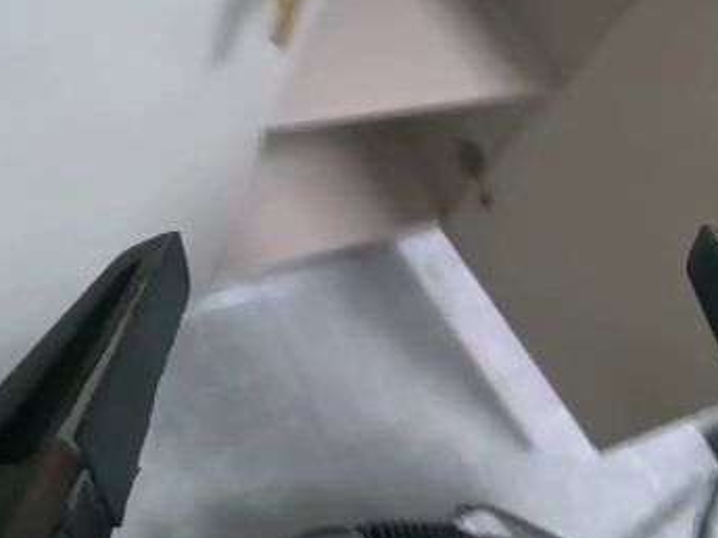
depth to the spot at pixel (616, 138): 74.0 centimeters
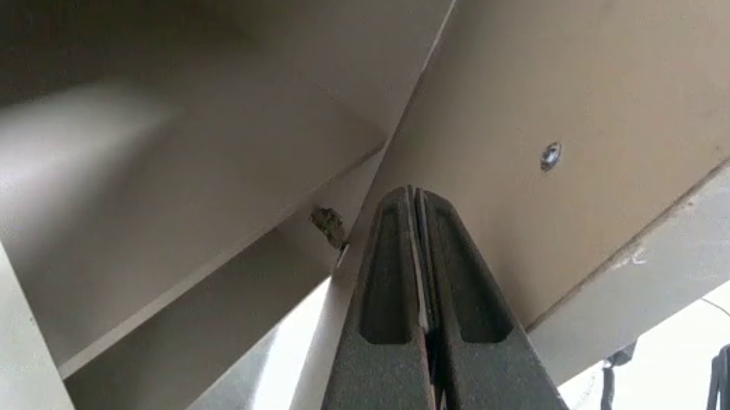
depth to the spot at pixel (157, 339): 57.5 centimeters
